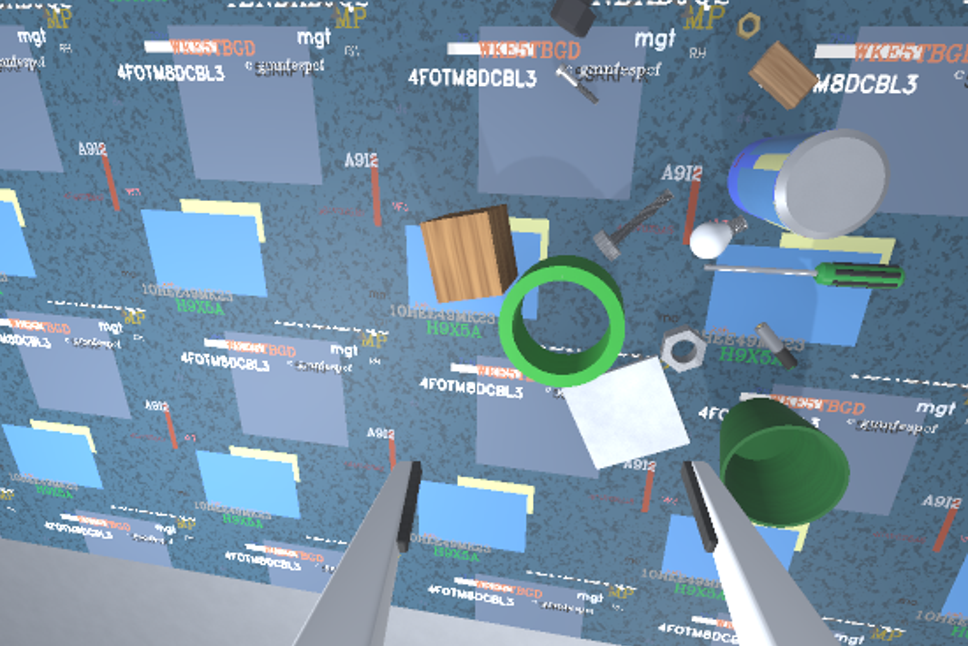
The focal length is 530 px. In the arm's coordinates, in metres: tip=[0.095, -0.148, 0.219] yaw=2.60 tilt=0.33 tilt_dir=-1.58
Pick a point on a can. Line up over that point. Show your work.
Can: at (812, 182)
Spot straight below the gripper: (590, 279)
Gap right in the picture ≈ 0.110 m
Gap up in the picture ≈ 0.072 m
Picture right, in the arm's axes = (cos(yaw), sin(yaw)) = (cos(2.60), sin(2.60)) = (-0.857, 0.516)
Picture up, in the arm's axes = (-sin(yaw), cos(yaw)) = (-0.516, -0.857)
Move = gap right × picture right + gap up × picture up = 0.110 × (-0.857, 0.516) + 0.072 × (-0.516, -0.857) = (-0.131, -0.005) m
Goal = tip + move = (0.095, -0.148) + (-0.131, -0.005) = (-0.036, -0.153) m
Length of the move = √((-0.131)² + (-0.005)²) = 0.131 m
Already lined up (within 0.02 m)? 0.131 ≥ 0.02, so no
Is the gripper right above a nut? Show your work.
Nut: at (687, 359)
Spot straight below the gripper: (590, 279)
Gap right in the picture ≈ 0.081 m
Gap up in the picture ≈ -0.071 m
Picture right, in the arm's axes = (cos(yaw), sin(yaw)) = (cos(2.60), sin(2.60)) = (-0.857, 0.516)
Picture up, in the arm's axes = (-sin(yaw), cos(yaw)) = (-0.516, -0.857)
Move = gap right × picture right + gap up × picture up = 0.081 × (-0.857, 0.516) + (-0.071) × (-0.516, -0.857) = (-0.033, 0.103) m
Goal = tip + move = (0.095, -0.148) + (-0.033, 0.103) = (0.062, -0.045) m
Length of the move = √((-0.033)² + 0.103²) = 0.108 m
Lined up (within 0.02 m)? 0.108 ≥ 0.02, so no
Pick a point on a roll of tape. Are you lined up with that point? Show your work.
Roll of tape: at (551, 361)
Spot straight below the gripper: (590, 279)
Gap right in the picture ≈ -0.030 m
Gap up in the picture ≈ -0.076 m
Picture right, in the arm's axes = (cos(yaw), sin(yaw)) = (cos(2.60), sin(2.60)) = (-0.857, 0.516)
Picture up, in the arm's axes = (-sin(yaw), cos(yaw)) = (-0.516, -0.857)
Move = gap right × picture right + gap up × picture up = -0.030 × (-0.857, 0.516) + (-0.076) × (-0.516, -0.857) = (0.065, 0.050) m
Goal = tip + move = (0.095, -0.148) + (0.065, 0.050) = (0.160, -0.098) m
Length of the move = √(0.065² + 0.050²) = 0.082 m
Lined up (within 0.02 m)? 0.082 ≥ 0.02, so no
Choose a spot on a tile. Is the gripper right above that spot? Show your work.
Tile: at (627, 412)
Spot straight below the gripper: (590, 279)
Gap right in the picture ≈ 0.037 m
Gap up in the picture ≈ -0.127 m
Picture right, in the arm's axes = (cos(yaw), sin(yaw)) = (cos(2.60), sin(2.60)) = (-0.857, 0.516)
Picture up, in the arm's axes = (-sin(yaw), cos(yaw)) = (-0.516, -0.857)
Move = gap right × picture right + gap up × picture up = 0.037 × (-0.857, 0.516) + (-0.127) × (-0.516, -0.857) = (0.034, 0.128) m
Goal = tip + move = (0.095, -0.148) + (0.034, 0.128) = (0.129, -0.020) m
Length of the move = √(0.034² + 0.128²) = 0.132 m
Lined up (within 0.02 m)? 0.132 ≥ 0.02, so no
